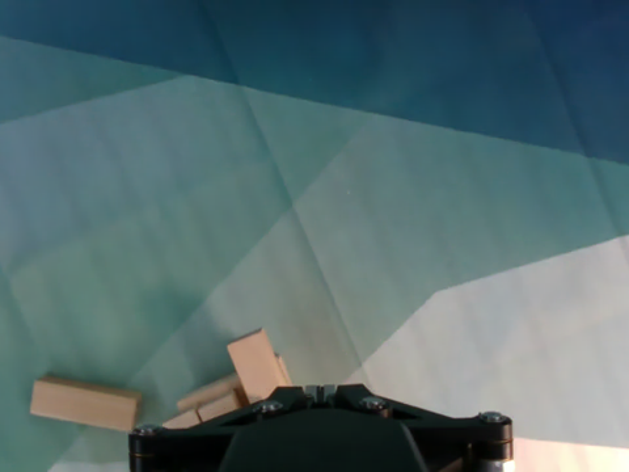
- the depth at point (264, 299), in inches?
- The distance between the lens and point (264, 299) is 17.2 in.
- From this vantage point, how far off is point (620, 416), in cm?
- In camera coordinates, point (620, 416) has a depth of 43.8 cm.
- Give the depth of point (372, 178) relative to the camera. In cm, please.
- In this image, the depth of point (372, 178) is roughly 42.9 cm.
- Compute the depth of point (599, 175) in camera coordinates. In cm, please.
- The z-distance from the camera to point (599, 175) is 42.5 cm.
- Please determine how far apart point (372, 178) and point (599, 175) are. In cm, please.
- The direct distance between point (372, 178) and point (599, 175) works out to 16.3 cm.
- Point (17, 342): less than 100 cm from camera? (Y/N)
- Y
